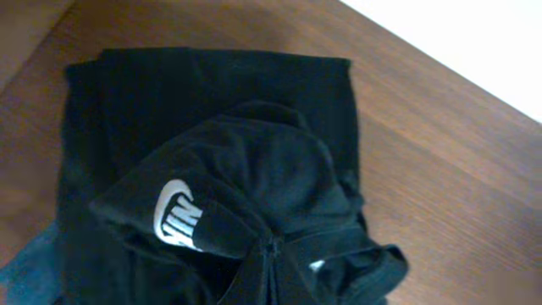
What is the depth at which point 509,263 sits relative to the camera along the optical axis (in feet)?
1.32

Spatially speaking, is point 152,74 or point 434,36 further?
point 434,36

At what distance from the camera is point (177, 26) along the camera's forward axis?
35.5cm

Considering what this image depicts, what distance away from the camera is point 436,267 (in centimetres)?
37.5

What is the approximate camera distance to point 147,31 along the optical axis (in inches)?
13.57

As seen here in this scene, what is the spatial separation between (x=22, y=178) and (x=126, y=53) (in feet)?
0.56

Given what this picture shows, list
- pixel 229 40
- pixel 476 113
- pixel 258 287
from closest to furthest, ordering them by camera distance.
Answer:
pixel 258 287 → pixel 229 40 → pixel 476 113

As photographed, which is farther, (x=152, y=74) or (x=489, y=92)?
(x=489, y=92)

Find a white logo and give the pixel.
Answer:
(177, 215)

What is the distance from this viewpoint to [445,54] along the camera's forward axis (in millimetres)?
422

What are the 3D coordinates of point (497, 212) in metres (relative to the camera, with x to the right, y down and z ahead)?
(0.344, 0.090, 0.414)

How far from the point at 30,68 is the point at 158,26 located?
0.15 m

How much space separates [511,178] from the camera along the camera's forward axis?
43.2 centimetres

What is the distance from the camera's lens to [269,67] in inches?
11.02

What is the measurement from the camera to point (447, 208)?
39.6cm

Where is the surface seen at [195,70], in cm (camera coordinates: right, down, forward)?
(-7.6, -8.2, 27.3)

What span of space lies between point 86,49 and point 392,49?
42.3 cm

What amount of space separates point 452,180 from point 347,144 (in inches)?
9.70
